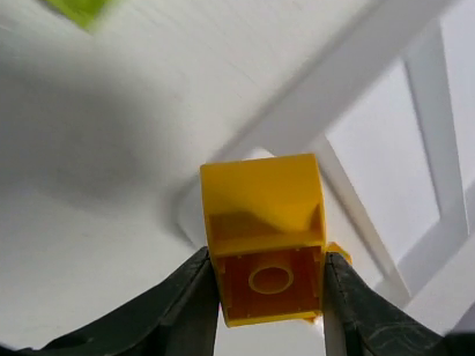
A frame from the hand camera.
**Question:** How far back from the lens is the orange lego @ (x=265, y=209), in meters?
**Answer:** I'd say 0.122 m.

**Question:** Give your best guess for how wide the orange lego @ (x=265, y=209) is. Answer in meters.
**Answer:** About 0.032 m.

